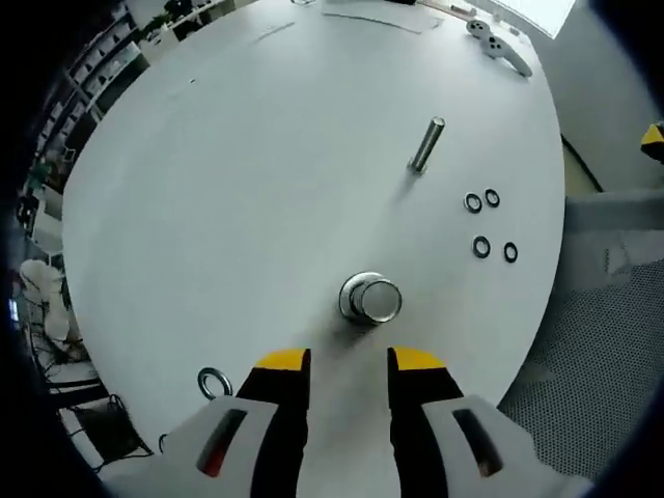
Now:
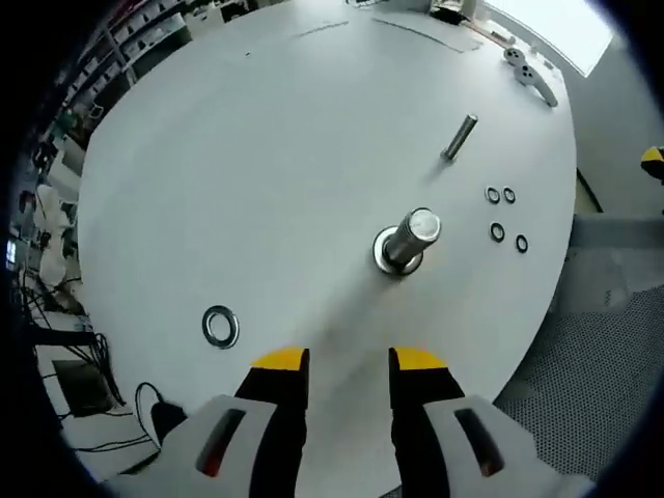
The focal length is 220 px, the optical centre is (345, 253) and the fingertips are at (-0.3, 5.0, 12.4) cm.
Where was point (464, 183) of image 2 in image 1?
[438, 195]
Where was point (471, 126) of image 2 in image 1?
[438, 132]
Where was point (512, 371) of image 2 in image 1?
[518, 367]
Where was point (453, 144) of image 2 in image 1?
[420, 154]
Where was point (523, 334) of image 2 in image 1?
[523, 335]
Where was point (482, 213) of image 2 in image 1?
[463, 226]
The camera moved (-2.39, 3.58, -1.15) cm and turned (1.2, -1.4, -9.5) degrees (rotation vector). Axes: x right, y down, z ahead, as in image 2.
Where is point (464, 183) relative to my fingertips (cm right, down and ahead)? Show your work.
In image 1: (438, 195)
Lens distortion: too large to triangulate
Estimated depth: about 18.0 cm
Right of the camera: about 11.3 cm
Down from the camera: about -6.6 cm
From the fingertips = (right, down, depth) - fingertips = (11.3, -6.6, 18.0) - (-0.3, 5.0, 12.4) = (11.6, -11.6, 5.6) cm
Would closing now pinch that exact spot? no
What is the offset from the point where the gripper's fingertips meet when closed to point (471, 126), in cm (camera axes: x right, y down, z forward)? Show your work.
In image 1: (438, 132)
Lens distortion: too large to triangulate
Estimated depth: about 13.3 cm
Right of the camera: about 10.1 cm
Down from the camera: about -10.2 cm
From the fingertips = (right, down, depth) - fingertips = (10.1, -10.2, 13.3) - (-0.3, 5.0, 12.4) = (10.4, -15.2, 0.9) cm
Would closing now pinch that exact spot? no
